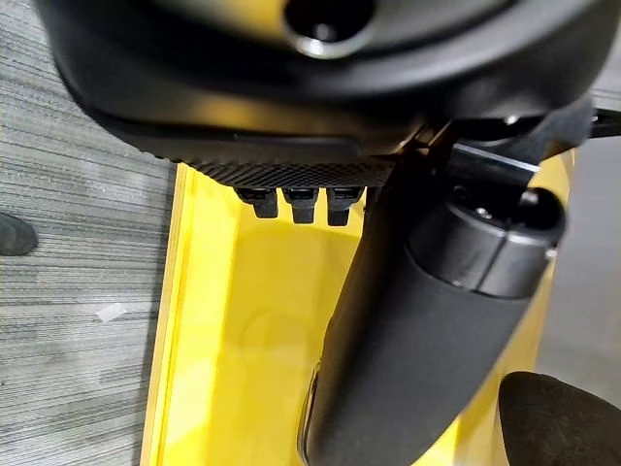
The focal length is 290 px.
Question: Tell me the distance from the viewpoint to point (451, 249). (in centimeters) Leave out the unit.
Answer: 6.2

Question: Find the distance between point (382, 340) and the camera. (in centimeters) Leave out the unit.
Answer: 7.7

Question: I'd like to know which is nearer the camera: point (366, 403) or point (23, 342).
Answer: point (366, 403)

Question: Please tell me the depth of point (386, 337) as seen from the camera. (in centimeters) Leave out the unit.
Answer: 7.6

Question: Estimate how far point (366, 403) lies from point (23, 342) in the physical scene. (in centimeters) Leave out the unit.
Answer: 67.5

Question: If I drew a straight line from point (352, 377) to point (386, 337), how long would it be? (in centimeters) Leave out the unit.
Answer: 2.0

